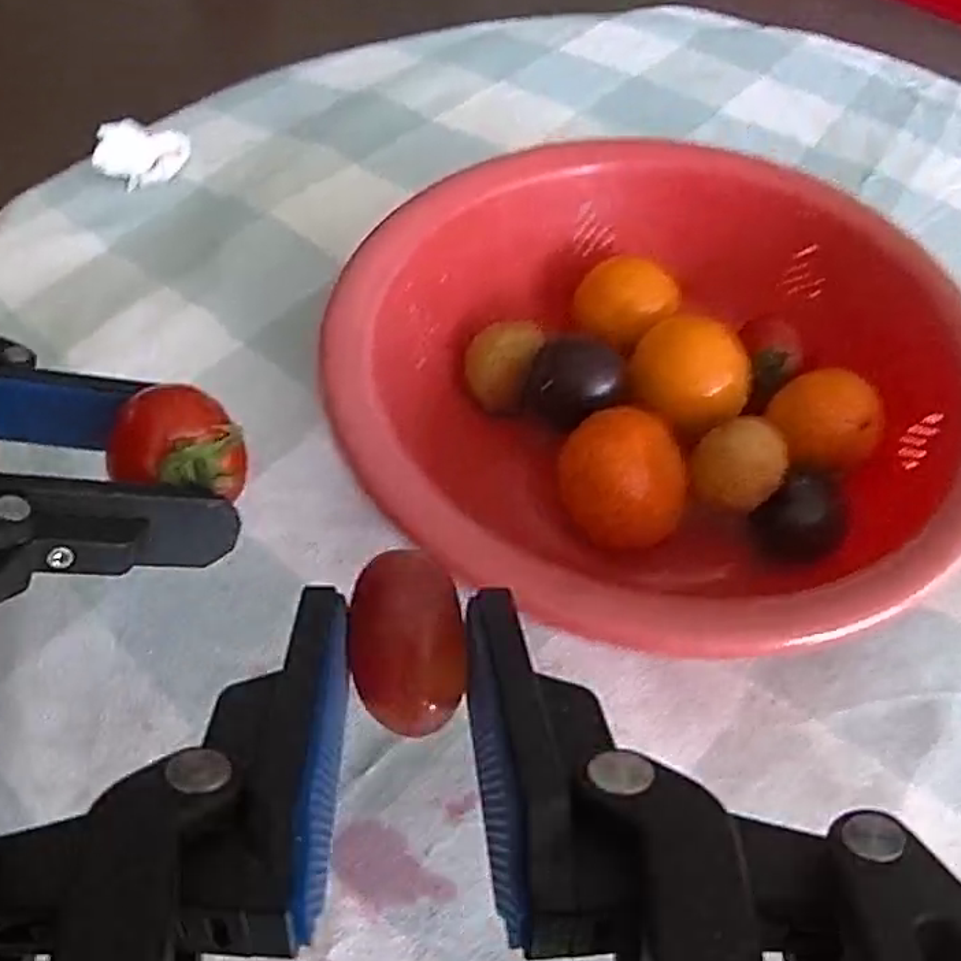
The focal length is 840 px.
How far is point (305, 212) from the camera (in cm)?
36.8
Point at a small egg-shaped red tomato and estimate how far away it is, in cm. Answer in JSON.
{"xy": [405, 638], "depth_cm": 11.6}
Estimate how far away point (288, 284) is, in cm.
33.7
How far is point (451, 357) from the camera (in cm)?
27.5
